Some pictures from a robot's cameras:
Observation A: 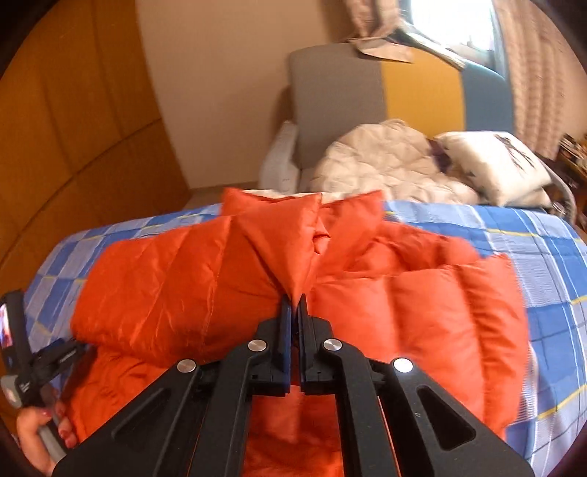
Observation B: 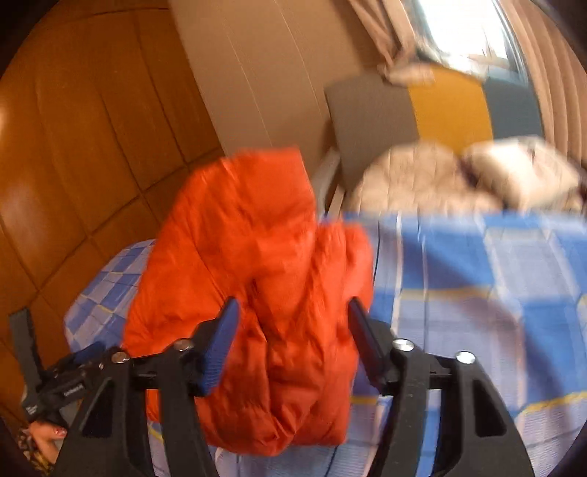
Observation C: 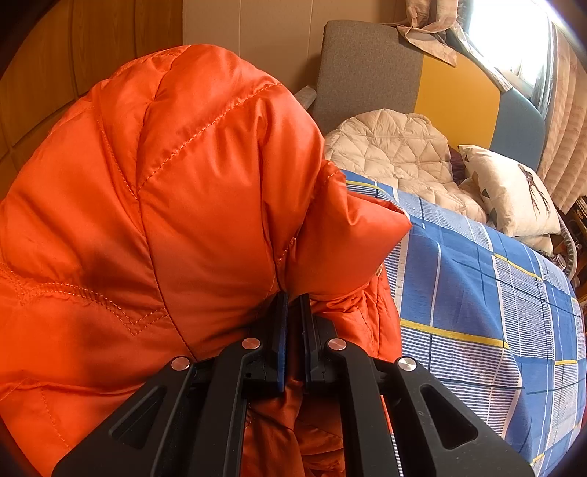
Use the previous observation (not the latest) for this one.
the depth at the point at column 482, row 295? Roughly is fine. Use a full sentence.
Looking through the camera, the point at column 482, row 295 is about 21 cm away.
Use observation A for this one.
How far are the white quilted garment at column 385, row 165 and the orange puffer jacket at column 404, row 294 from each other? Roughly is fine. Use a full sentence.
Going straight from the white quilted garment at column 385, row 165 to the orange puffer jacket at column 404, row 294 covers 61 cm.
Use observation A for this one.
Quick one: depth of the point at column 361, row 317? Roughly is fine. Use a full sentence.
The point at column 361, row 317 sits 16 cm from the camera.
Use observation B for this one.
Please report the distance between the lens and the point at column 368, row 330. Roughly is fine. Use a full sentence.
From the lens, the point at column 368, row 330 is about 8 cm away.
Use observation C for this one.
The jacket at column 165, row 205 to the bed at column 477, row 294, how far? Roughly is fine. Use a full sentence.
The Euclidean distance from the jacket at column 165, row 205 to the bed at column 477, row 294 measures 27 cm.
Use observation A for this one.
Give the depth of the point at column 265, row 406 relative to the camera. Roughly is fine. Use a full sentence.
The point at column 265, row 406 sits 13 cm from the camera.
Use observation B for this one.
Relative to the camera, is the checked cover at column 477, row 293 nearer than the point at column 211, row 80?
Yes
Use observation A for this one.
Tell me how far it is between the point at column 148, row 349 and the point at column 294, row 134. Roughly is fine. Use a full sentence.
A straight line from the point at column 148, row 349 to the point at column 294, row 134 would be 79 cm long.
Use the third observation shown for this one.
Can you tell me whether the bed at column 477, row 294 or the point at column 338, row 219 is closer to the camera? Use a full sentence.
Comparing the bed at column 477, row 294 and the point at column 338, row 219, the smaller distance from the camera belongs to the point at column 338, row 219.
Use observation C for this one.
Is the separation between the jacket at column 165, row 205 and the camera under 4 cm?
No
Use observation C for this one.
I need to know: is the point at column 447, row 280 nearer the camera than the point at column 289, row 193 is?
No
